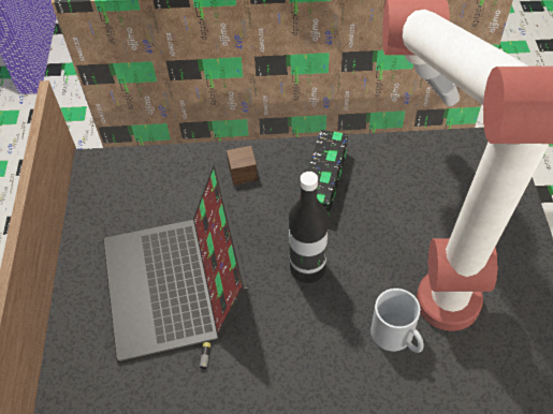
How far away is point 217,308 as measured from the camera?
134.7cm

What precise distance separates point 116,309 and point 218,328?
21.9cm

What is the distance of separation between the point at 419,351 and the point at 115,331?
0.60 m

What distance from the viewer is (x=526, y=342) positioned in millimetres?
1328

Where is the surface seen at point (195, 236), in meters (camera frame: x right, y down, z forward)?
(-0.175, 0.065, 1.491)

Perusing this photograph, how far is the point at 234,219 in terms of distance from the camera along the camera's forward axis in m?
1.53

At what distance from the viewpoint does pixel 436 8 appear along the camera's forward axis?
4.013 feet

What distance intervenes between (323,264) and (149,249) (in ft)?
1.24

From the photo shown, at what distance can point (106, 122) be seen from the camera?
1952mm

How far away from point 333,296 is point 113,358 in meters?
0.46

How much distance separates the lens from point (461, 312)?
4.377ft

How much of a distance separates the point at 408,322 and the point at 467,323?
116mm

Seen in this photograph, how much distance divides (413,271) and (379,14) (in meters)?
0.67

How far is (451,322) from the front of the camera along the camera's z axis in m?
1.32

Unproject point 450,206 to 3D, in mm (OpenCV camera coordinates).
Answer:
(394, -1, 1534)

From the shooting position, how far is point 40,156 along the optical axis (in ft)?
4.65

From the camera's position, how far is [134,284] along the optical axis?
4.670 ft

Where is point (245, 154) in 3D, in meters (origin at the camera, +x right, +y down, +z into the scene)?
(-0.071, -0.118, 1.566)
